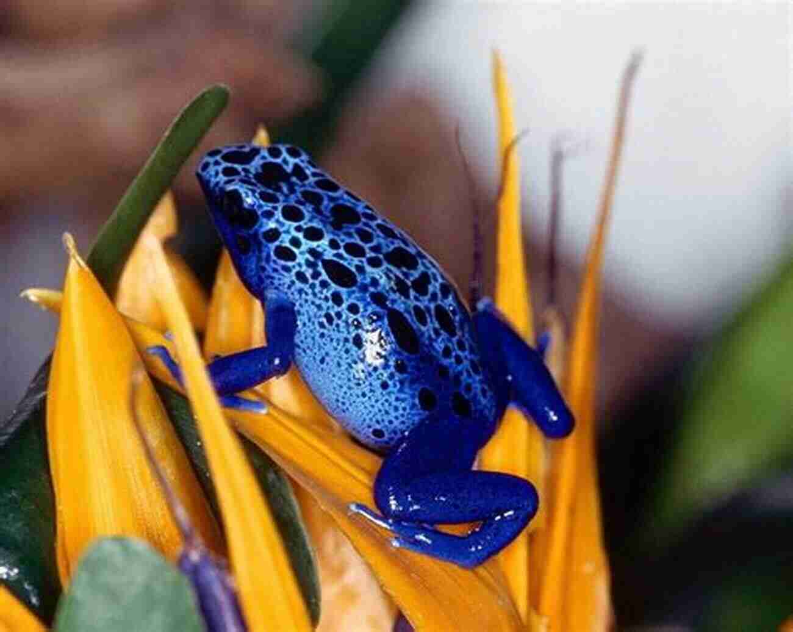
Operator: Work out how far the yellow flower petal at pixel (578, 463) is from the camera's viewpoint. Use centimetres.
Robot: 26.4 centimeters.
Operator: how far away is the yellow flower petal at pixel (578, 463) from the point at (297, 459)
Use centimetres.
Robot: 4.6 centimeters.
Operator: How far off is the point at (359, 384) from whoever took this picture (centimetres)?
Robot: 24.1 centimeters.
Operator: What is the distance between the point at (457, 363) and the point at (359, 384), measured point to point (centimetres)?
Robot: 1.2 centimeters.
